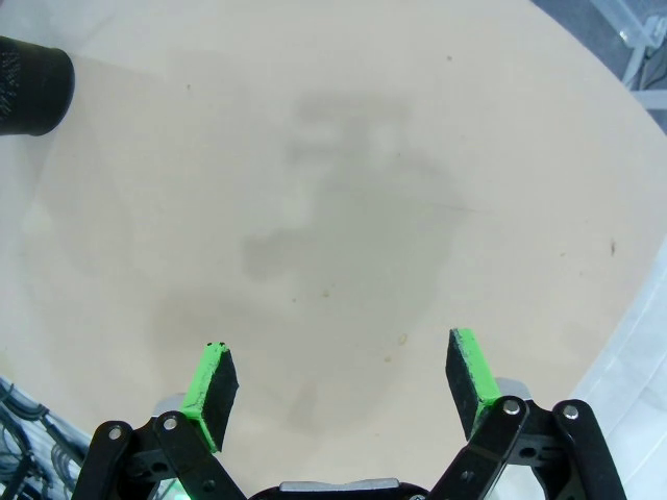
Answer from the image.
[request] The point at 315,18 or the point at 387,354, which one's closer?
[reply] point at 315,18
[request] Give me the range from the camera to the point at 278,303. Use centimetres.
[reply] 29.9
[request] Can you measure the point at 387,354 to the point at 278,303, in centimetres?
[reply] 10.3
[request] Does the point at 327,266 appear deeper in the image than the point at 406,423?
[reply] No.
